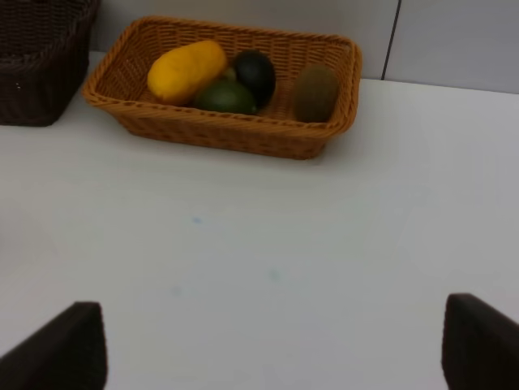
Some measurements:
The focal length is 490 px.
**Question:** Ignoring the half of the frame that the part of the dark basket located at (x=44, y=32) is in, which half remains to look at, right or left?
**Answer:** Right.

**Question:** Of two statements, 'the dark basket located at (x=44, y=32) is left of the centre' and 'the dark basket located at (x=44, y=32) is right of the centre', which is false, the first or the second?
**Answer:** The second.

